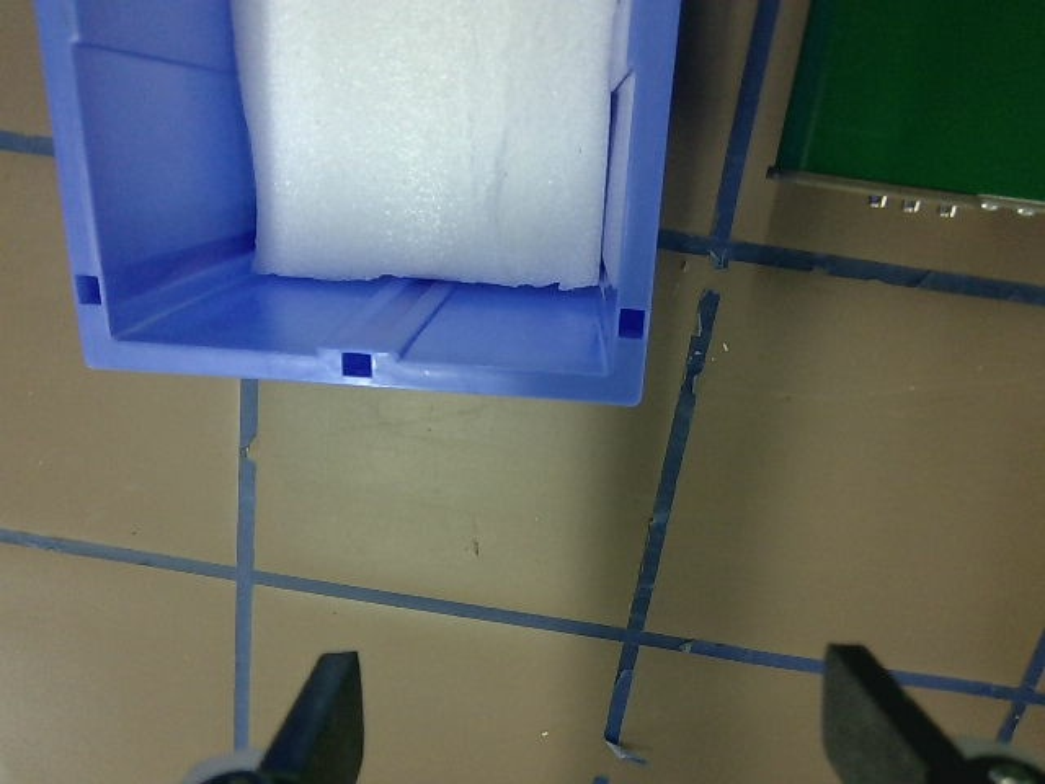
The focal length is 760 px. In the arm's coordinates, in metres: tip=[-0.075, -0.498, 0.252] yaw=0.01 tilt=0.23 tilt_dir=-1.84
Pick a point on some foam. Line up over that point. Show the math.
Foam: at (430, 138)
Spot straight below the gripper: (580, 347)
Gap right in the image ≈ -0.069 m
Gap up in the image ≈ 0.108 m
Image right, in the arm's axes = (cos(yaw), sin(yaw)) = (cos(0.01), sin(0.01)) = (1.000, 0.010)
Image up, in the arm's axes = (-sin(yaw), cos(yaw)) = (-0.010, 1.000)
Move = gap right × image right + gap up × image up = -0.069 × (1.000, 0.010) + 0.108 × (-0.010, 1.000) = (-0.070, 0.107) m
Target = tip + move = (-0.075, -0.498) + (-0.070, 0.107) = (-0.145, -0.391) m
Distance to move = √((-0.070)² + 0.107²) = 0.128 m
Lined up before the move (within 0.02 m)? 0.128 ≥ 0.02, so no
